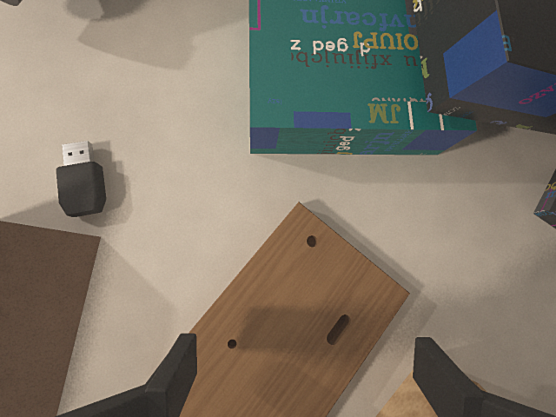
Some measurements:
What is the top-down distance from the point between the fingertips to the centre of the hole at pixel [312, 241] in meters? 0.045
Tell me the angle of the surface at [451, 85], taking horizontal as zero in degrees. 76
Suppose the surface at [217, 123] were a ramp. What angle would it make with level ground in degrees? 0
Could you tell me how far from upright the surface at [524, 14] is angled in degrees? 76
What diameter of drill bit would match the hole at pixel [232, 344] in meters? 0.004
